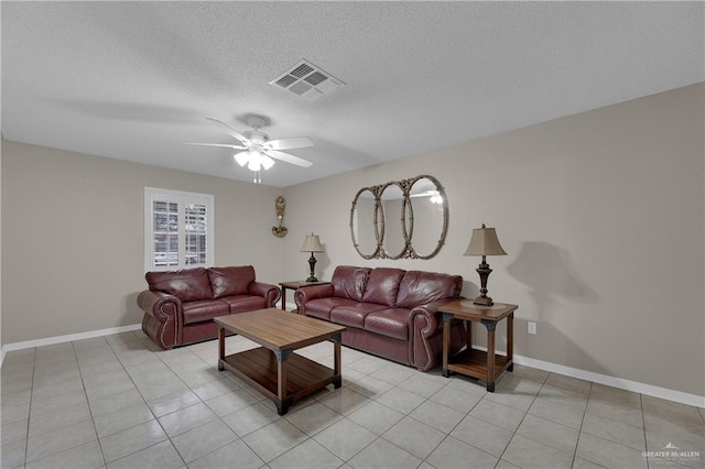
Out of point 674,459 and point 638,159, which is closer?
point 674,459

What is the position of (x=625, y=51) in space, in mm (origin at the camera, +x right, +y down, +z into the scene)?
(1796, -1208, 1967)

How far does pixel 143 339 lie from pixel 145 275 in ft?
2.81

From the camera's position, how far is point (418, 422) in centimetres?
215

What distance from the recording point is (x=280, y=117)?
2.92 m

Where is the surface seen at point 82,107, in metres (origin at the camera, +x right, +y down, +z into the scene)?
(-2.47, -1.16, 2.73)

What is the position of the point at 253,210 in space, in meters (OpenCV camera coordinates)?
(-1.96, -0.47, 5.94)

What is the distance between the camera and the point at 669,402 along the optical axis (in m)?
2.39

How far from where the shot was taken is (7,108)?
9.02ft

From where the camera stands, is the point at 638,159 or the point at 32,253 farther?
the point at 32,253

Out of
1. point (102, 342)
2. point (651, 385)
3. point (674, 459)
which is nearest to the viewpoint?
point (674, 459)

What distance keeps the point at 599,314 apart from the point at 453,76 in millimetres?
2503

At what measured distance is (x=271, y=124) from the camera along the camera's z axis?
122 inches

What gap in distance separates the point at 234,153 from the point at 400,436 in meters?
3.70

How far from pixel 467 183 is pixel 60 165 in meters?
5.29

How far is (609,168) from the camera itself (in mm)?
2730

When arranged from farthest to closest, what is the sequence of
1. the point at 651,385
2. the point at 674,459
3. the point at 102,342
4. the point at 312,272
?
the point at 312,272, the point at 102,342, the point at 651,385, the point at 674,459

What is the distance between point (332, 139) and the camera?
140 inches

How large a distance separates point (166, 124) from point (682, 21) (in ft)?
13.4

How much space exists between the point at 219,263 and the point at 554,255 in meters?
5.07

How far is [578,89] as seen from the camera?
8.03ft

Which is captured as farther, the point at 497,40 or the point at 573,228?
the point at 573,228

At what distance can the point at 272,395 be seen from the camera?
2.32m
